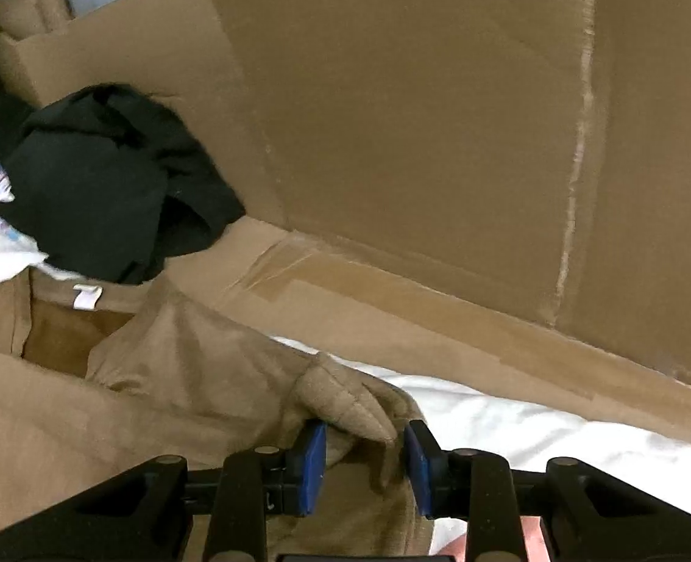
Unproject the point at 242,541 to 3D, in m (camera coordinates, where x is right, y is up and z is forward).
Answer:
(-0.016, -0.038, 0.059)

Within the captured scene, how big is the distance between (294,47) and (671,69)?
19.0cm

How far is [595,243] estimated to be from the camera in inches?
7.71

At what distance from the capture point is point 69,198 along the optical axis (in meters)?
0.343

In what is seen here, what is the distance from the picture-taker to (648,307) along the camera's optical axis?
19.4 cm

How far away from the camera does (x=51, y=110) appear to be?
0.369 meters

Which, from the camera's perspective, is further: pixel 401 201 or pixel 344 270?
pixel 344 270

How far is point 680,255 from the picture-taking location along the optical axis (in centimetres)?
16.5

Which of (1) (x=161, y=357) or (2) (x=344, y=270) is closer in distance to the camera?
(1) (x=161, y=357)

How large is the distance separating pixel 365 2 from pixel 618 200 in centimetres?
14.4

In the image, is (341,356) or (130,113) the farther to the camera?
(130,113)

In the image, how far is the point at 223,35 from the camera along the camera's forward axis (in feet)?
0.888

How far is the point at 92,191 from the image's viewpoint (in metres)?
0.346

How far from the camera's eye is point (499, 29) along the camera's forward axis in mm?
157

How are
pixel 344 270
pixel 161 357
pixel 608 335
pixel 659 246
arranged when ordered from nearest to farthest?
pixel 659 246 < pixel 608 335 < pixel 161 357 < pixel 344 270

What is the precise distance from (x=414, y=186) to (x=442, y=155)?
0.030 metres

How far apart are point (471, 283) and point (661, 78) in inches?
6.67

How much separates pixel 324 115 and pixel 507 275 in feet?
0.461

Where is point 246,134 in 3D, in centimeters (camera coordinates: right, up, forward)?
(-7.6, 11.3, 33.2)

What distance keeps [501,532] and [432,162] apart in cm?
20.0

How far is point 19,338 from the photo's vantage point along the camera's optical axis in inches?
12.02

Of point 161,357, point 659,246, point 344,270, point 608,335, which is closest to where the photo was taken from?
point 659,246

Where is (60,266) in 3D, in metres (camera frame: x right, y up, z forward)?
(-0.266, 0.019, 0.366)
